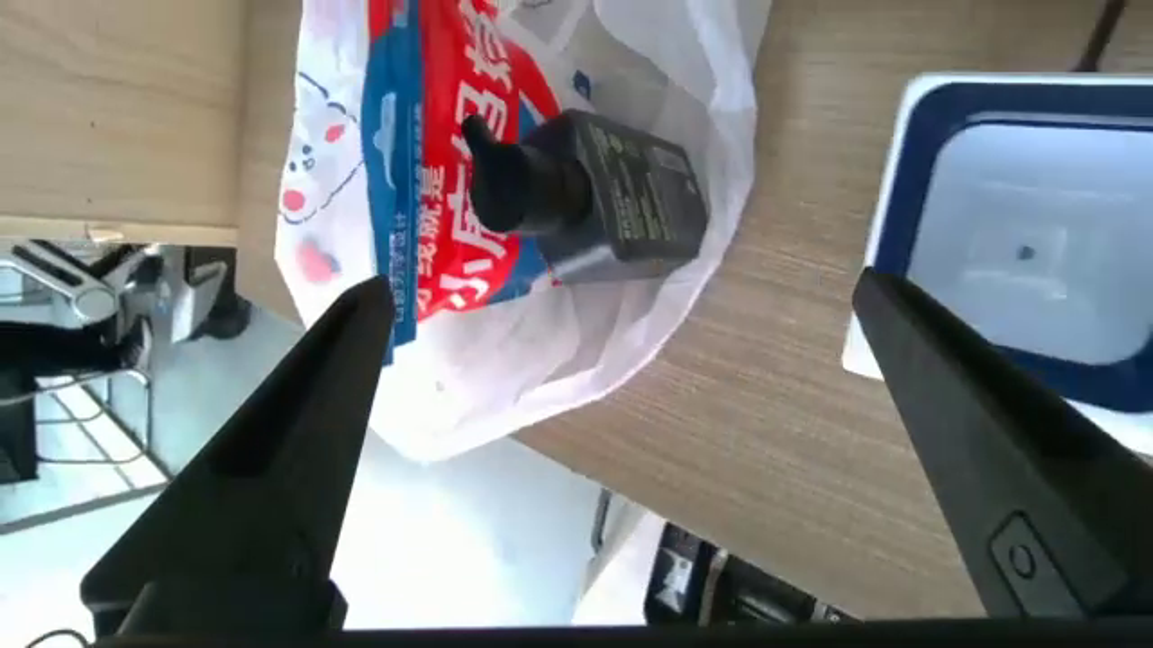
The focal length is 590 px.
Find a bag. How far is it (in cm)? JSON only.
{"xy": [517, 344], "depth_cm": 33.8}
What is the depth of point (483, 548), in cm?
150.8
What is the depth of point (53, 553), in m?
2.111
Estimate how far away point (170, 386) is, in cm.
240.4
